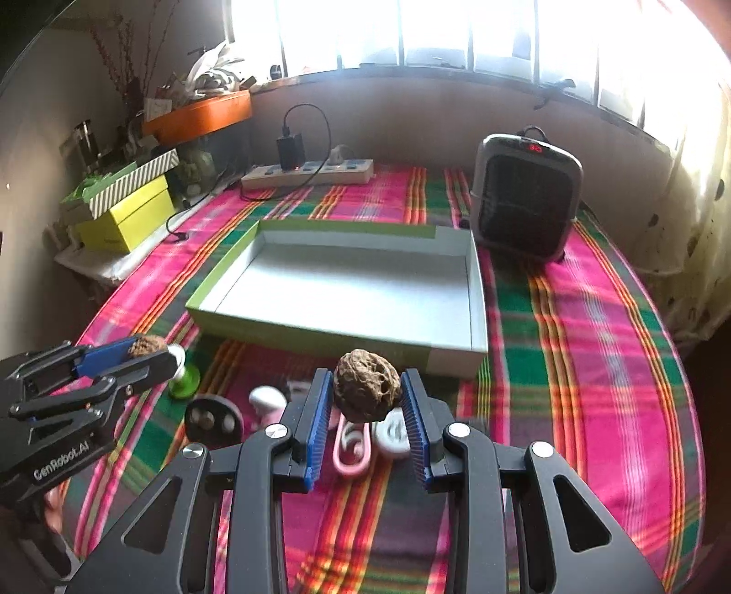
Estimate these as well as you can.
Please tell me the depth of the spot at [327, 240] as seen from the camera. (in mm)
approx. 306 millimeters

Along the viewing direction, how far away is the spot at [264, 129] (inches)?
approx. 22.2 inches

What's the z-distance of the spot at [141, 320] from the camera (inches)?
approx. 9.9 inches

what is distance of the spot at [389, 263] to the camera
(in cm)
approx. 28.4 centimeters

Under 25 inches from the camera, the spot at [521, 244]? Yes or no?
yes

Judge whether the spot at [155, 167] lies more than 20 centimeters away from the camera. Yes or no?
yes

